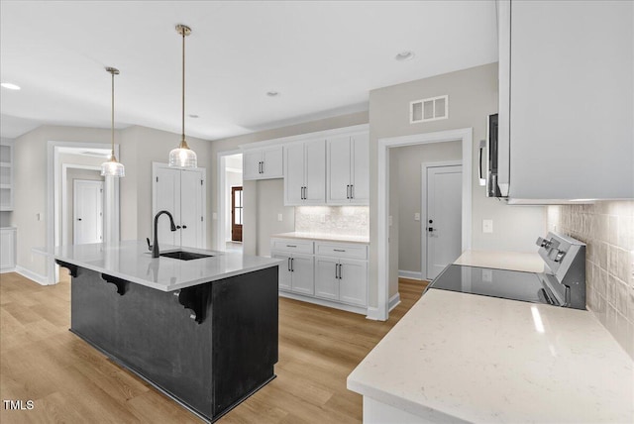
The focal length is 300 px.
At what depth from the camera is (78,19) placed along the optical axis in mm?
2219

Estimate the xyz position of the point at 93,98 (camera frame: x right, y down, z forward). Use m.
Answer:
(-2.81, -1.43, 3.84)

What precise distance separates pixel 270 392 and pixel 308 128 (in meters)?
3.61

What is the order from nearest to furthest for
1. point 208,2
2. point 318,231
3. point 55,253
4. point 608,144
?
1. point 608,144
2. point 208,2
3. point 55,253
4. point 318,231

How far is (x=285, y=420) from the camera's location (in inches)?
75.3

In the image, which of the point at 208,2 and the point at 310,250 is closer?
the point at 208,2

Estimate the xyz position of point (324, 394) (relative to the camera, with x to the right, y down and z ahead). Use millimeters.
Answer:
(53, 1298, 2164)

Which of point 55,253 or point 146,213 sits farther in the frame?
point 146,213

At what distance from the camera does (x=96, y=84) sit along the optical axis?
341cm

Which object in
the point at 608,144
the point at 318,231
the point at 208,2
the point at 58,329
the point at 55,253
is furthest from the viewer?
the point at 318,231

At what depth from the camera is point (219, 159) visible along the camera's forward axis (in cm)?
609

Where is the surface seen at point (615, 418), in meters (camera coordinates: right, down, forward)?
(0.54, 0.37, 0.55)

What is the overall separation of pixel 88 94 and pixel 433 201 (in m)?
5.17

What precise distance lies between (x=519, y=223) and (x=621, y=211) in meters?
2.12

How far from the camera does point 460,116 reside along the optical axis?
9.84ft

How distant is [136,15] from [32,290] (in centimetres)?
495

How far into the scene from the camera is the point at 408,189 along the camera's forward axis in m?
5.46

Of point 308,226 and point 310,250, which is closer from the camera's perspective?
point 310,250

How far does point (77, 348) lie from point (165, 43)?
289 centimetres

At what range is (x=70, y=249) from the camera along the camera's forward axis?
283 cm

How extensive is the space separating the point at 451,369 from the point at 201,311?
164 centimetres

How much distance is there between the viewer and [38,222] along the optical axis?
5.35m

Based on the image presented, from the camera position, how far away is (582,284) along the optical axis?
1.17 meters
